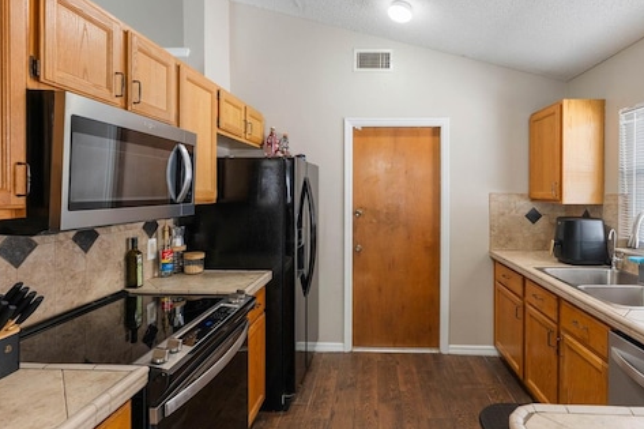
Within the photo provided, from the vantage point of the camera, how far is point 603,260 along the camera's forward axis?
263 cm

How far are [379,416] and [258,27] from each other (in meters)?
3.10

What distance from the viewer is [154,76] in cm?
193

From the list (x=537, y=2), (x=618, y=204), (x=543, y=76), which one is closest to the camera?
(x=537, y=2)

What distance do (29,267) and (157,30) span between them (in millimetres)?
2254

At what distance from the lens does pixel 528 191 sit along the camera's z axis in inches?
130

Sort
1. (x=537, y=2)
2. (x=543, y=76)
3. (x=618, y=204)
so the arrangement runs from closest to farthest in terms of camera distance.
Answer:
(x=537, y=2) < (x=618, y=204) < (x=543, y=76)

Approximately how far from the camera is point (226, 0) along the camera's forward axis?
331cm

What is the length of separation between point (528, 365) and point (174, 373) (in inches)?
91.2

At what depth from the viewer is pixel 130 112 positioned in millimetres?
1605

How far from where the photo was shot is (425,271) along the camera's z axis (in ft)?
11.6

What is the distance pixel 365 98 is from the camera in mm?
3393

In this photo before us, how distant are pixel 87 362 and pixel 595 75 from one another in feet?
11.7

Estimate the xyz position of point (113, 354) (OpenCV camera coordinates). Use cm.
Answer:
(-67, 45, 140)

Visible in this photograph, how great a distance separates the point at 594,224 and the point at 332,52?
2.41 m

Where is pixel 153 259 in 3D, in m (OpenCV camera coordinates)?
(-0.99, 0.26, 2.50)

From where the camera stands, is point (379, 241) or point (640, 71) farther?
point (379, 241)

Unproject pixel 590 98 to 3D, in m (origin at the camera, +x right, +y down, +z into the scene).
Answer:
(2.08, -0.89, 2.93)

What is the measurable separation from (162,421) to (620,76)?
325 centimetres

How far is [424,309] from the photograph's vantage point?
356 cm

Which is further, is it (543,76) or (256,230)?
(543,76)

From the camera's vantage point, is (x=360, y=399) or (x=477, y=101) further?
(x=477, y=101)

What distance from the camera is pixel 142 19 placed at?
3.20 metres
